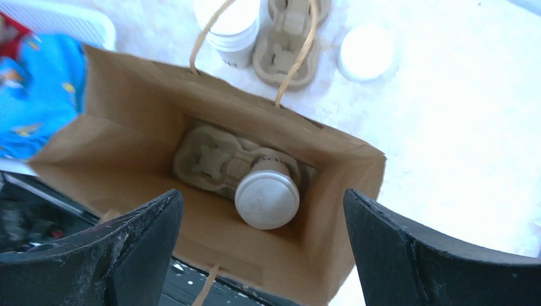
distance camera pixel column 43, row 122 Answer: approximately 43.7 centimeters
Give me the range from the camera to pixel column 296, row 204. Answer: approximately 37.9 centimeters
Which one is less deep in the scene, pixel column 415, row 23 or pixel column 27, row 125? Answer: pixel column 27, row 125
What's the depth of pixel column 402, row 55 in this frame? Answer: approximately 53.4 centimeters
